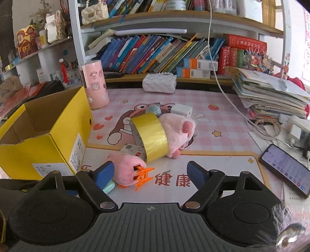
Input: Distance of the bookshelf @ x=165, y=52 from the lens (inches)?
Output: About 22.8 inches.
Input: Distance of the pig plush @ x=178, y=130 from the lens (inches)?
Output: About 9.9 inches.
Input: Distance of the white quilted pouch @ x=160, y=83 from the lens (inches)?
Output: About 20.0 inches.
Input: Distance of the chick plush @ x=126, y=169 from the lens (inches)?
Output: About 8.5 inches.
Input: Distance of the white adapter @ x=181, y=110 from the lens (inches)?
Output: About 15.3 inches.
Input: Distance of the pink tumbler @ x=95, y=85 from the lens (inches)?
Output: About 17.2 inches.
